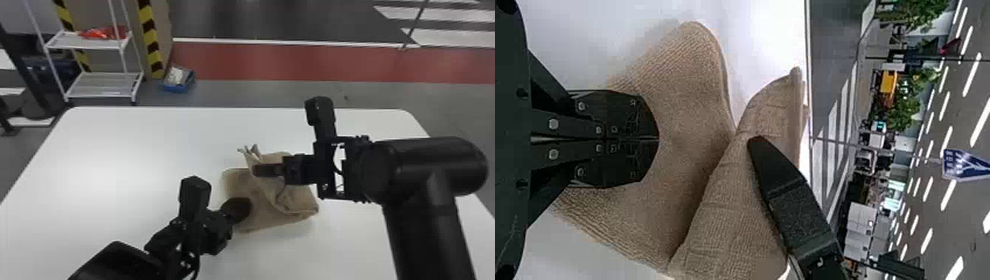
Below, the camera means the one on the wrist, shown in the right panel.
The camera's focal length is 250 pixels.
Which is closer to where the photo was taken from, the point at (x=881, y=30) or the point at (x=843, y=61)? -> point at (x=843, y=61)
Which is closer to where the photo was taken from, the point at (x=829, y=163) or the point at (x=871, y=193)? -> point at (x=829, y=163)
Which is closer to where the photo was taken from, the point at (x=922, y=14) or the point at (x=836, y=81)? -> point at (x=836, y=81)
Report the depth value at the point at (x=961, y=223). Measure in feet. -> 16
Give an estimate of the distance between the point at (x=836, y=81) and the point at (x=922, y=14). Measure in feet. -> 16
